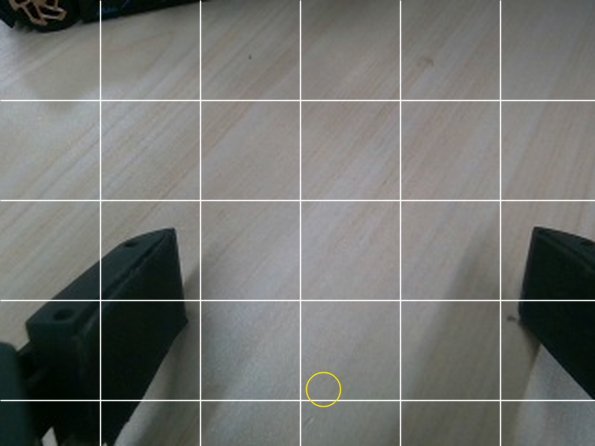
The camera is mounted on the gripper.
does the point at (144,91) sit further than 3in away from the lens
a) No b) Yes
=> b
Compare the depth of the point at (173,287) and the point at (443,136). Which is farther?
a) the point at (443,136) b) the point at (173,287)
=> a
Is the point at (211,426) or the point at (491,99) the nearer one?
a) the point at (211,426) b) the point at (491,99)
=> a
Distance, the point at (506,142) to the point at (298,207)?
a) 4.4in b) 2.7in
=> b
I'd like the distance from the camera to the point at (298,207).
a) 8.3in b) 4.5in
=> b
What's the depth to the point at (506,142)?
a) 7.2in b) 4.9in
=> b
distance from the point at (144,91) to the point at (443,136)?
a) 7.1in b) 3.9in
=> b
